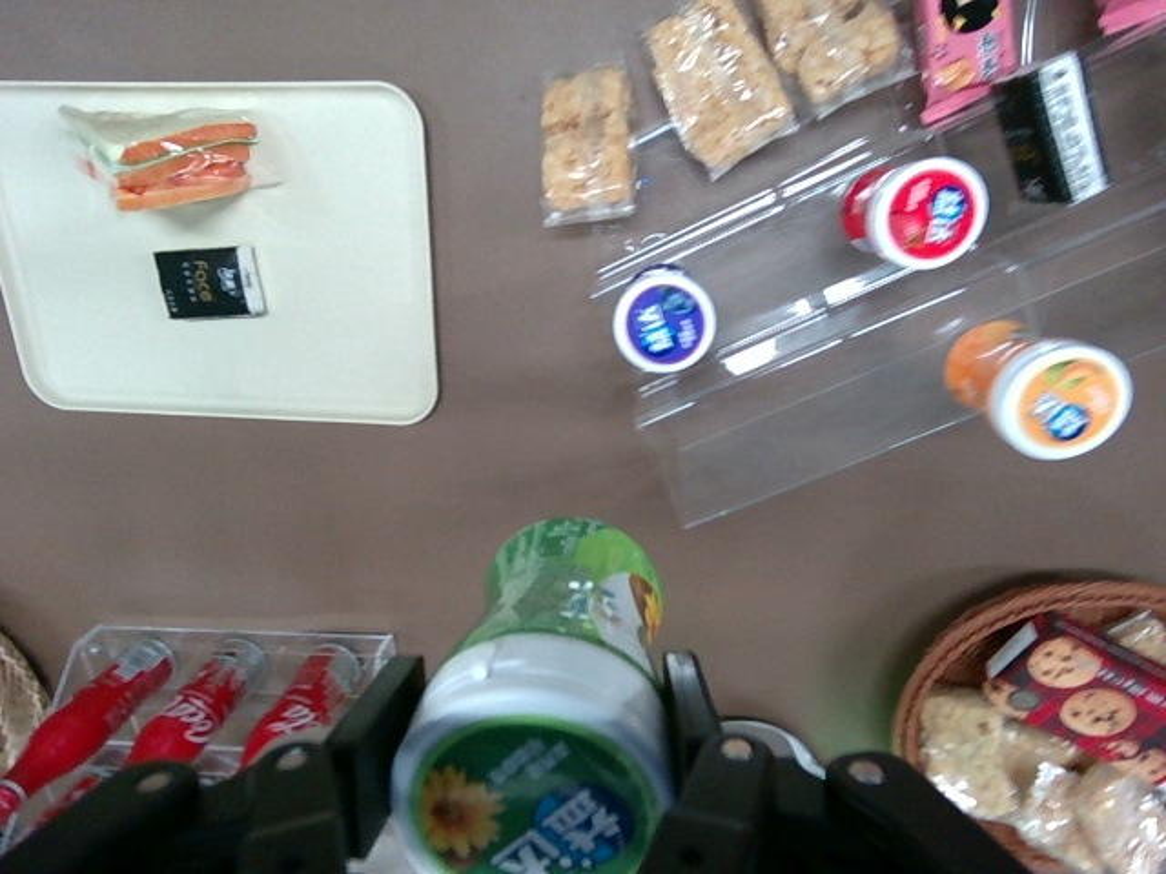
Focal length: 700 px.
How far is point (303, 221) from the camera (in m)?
0.560
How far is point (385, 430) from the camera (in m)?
0.612
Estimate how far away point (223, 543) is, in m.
0.666
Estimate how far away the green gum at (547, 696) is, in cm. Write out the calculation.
Real size ≈ 4.4 cm
Opposite edges: (423, 696), (660, 696)
Apparent size = 660 − 423 = 237 px
Distance = focal length × real size / apparent size = 700 × 4.4 / 237 = 13.0 cm
